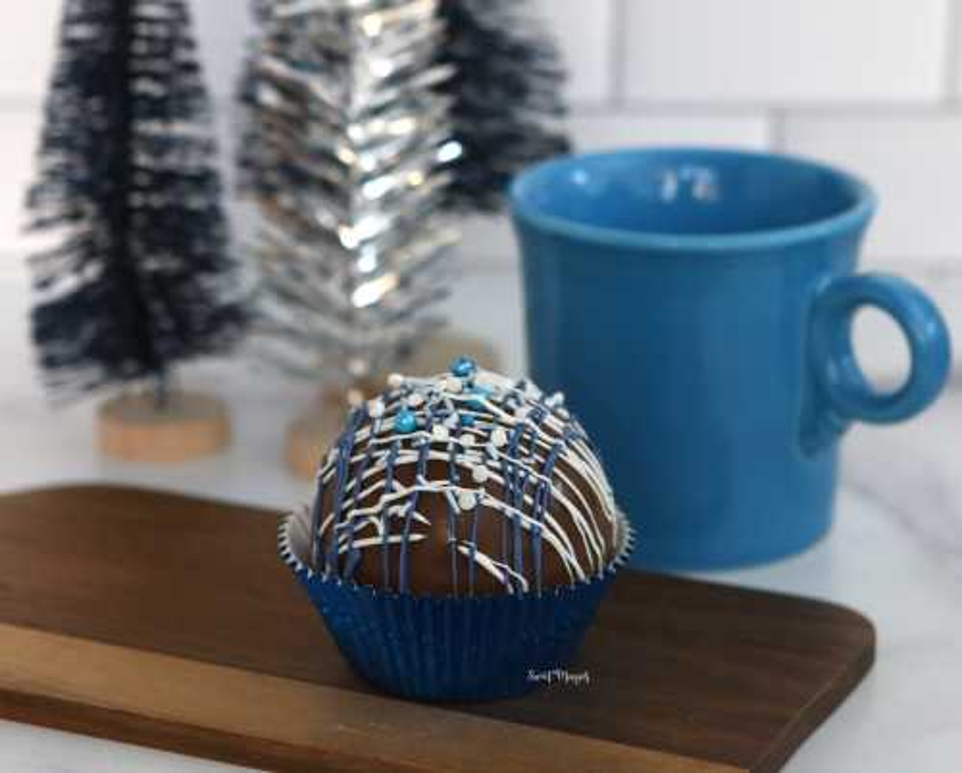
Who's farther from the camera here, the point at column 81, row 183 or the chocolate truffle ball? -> The point at column 81, row 183 is further away.
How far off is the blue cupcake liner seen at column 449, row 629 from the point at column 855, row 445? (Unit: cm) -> Straight line: 19.6 centimeters.
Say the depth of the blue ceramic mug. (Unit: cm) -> Depth: 71.1 centimeters.
